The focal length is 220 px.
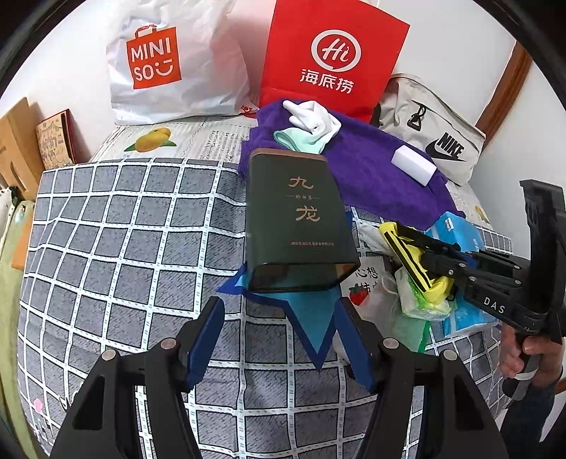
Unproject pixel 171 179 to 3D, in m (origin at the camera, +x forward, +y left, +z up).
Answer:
(0.212, 0.119, 0.073)

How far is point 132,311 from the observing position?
151mm

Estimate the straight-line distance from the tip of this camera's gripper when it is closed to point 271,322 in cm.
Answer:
5.3

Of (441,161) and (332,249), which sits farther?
(441,161)

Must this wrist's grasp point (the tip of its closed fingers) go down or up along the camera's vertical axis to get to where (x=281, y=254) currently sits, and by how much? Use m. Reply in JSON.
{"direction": "up", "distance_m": 0.029}

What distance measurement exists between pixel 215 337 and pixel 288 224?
3.53 inches

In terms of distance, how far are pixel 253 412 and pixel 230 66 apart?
42.1 cm

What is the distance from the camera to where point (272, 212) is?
155 mm

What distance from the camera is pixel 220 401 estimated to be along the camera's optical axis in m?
0.127

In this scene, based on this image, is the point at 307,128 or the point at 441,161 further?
the point at 441,161

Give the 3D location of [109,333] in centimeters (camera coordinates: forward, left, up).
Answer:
(13.3, 14.6, -7.6)

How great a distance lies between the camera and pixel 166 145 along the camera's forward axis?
0.263 meters

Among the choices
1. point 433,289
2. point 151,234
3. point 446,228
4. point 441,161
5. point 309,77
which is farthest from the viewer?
point 441,161

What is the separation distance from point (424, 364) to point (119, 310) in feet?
0.707

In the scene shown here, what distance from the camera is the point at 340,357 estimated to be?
165mm

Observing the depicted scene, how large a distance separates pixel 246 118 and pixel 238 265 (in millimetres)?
276

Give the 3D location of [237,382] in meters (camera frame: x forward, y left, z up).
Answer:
(0.137, 0.031, -0.103)

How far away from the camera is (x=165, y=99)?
241mm

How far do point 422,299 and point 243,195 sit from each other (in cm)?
21.7

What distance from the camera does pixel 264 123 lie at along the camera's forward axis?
267 mm

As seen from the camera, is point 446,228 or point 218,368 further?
point 446,228

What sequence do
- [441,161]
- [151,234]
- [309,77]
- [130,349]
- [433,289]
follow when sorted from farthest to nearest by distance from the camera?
[441,161] → [309,77] → [151,234] → [433,289] → [130,349]

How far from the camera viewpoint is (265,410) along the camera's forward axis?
0.132 meters

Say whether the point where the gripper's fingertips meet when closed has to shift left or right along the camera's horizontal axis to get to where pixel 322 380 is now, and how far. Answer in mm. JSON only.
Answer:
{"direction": "right", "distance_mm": 36}

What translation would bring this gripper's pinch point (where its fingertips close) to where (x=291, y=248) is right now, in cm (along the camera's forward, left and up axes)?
(1.2, -0.8, 3.3)

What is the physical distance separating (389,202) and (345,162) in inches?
4.11

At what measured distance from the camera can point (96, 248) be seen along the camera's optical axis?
168mm
